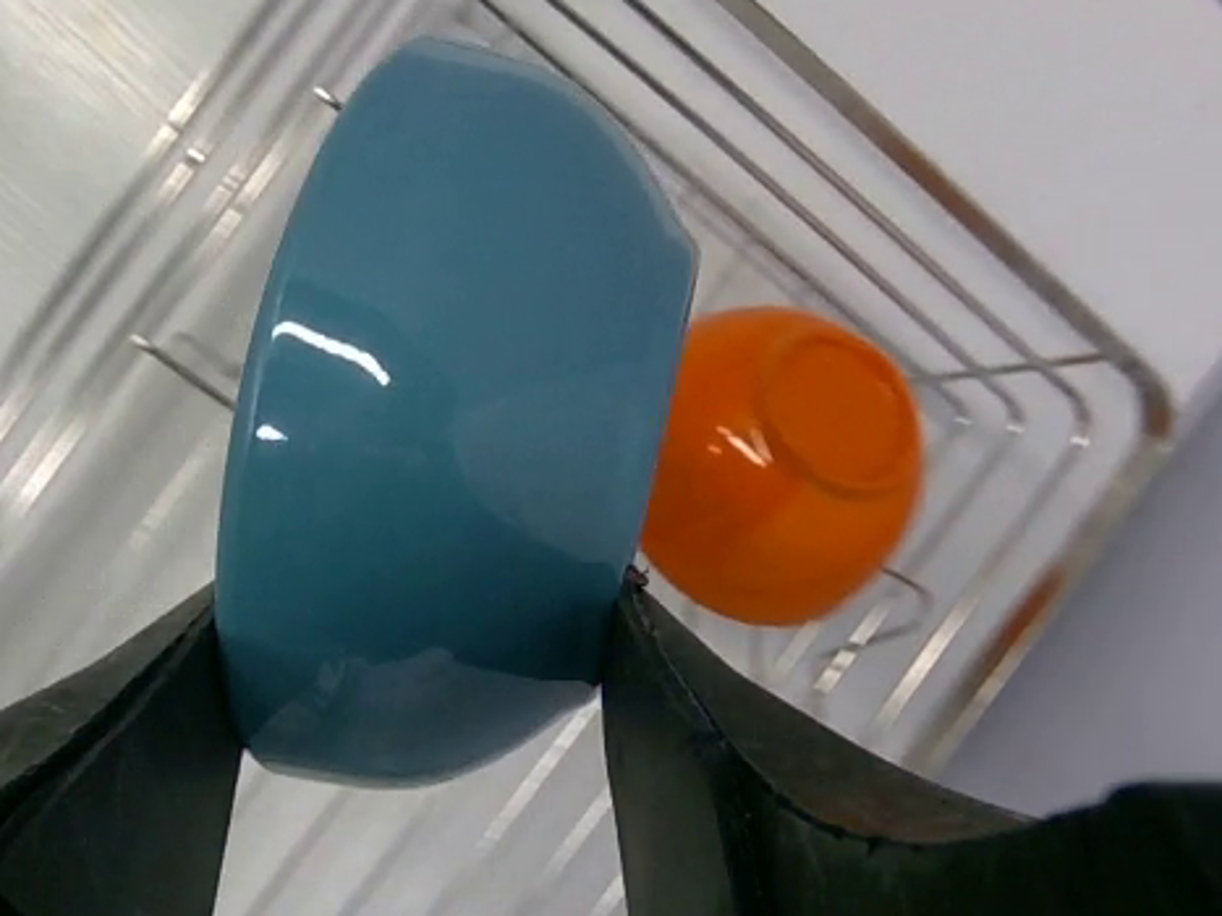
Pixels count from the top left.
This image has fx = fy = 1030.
[request] So how long's the blue bowl near (448, 427)? Roughly is fine. Tell me briefly.
[reply] Around 10 centimeters, longest side.
[request] I'm wondering how far the blue bowl near (448, 427) is from the orange bowl near (791, 454). Roughly is fine. Tell me briefly.
[reply] Straight line: 23 centimeters.
[request] Edge to edge, how wide is the blue bowl near (448, 427)? Roughly is fine. Tell me briefly.
[reply] About 5 centimeters, judging by the image.
[request] The blue bowl near (448, 427) or the orange bowl near (791, 454): which one is nearer the camera? Tell me briefly.
[reply] Looks like the blue bowl.
